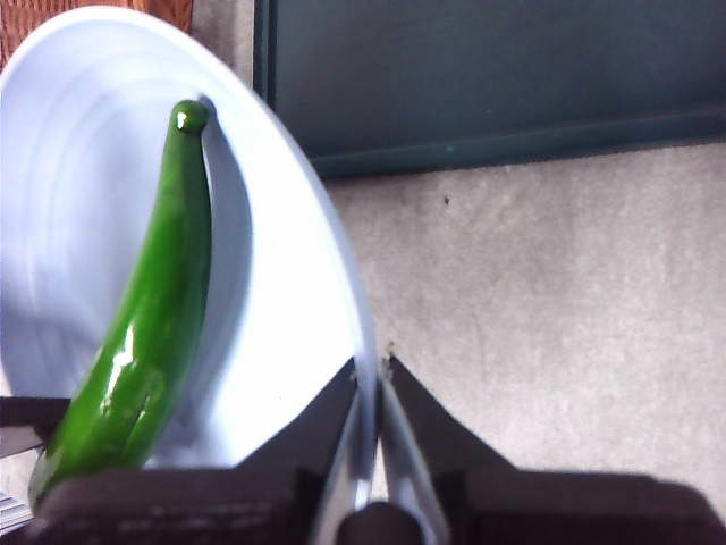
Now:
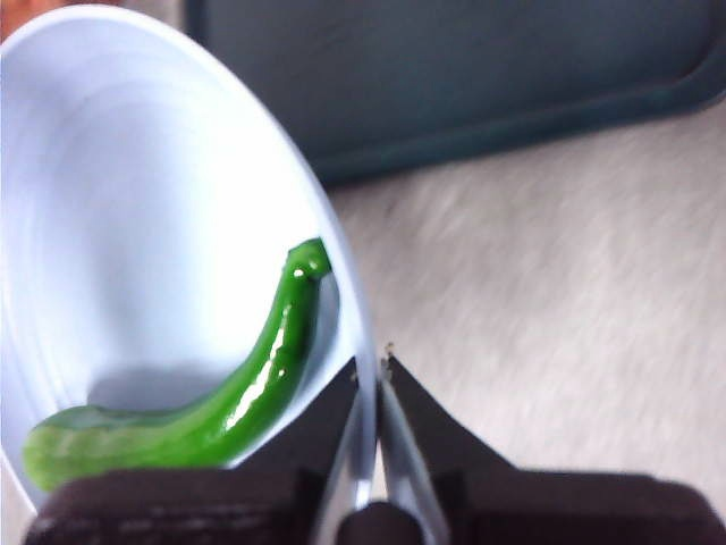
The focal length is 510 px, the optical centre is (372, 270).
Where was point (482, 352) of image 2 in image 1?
[526, 348]
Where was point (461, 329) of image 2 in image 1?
[506, 324]
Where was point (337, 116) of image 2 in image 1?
[404, 108]
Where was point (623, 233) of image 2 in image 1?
[680, 244]
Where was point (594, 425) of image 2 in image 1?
[633, 427]
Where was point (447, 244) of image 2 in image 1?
[501, 241]
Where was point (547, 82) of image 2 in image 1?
[620, 94]
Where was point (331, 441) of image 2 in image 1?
on the gripper
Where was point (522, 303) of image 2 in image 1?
[571, 304]
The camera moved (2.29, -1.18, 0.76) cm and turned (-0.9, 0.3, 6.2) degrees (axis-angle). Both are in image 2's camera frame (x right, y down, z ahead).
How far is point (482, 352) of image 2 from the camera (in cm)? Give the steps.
Match in image 1: (526, 348)
Lens distortion: small
With the camera's turn undone = (526, 348) rotated by (0.9, -0.3, -6.2) degrees = (530, 323)
Parallax in x = 530 - 482 = 48 px
Pixels from centre = 530 - 372 = 158 px
Depth = (focal length × move right - pixels from centre × move ahead) / parallax = (510 × 2.29 - 158 × 0.76) / 48 = (1167.9 - 120.08) / 48 = 1047.82 / 48 = 21.8 cm
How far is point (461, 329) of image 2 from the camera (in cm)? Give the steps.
Match in image 1: (506, 324)
Lens distortion: small
With the camera's turn undone = (506, 324) rotated by (0.9, -0.3, -6.2) degrees = (508, 301)
Parallax in x = 508 - 461 = 47 px
Pixels from centre = 508 - 372 = 136 px
Depth = (focal length × move right - pixels from centre × move ahead) / parallax = (510 × 2.29 - 136 × 0.76) / 47 = (1167.9 - 103.36) / 47 = 1064.54 / 47 = 22.6 cm
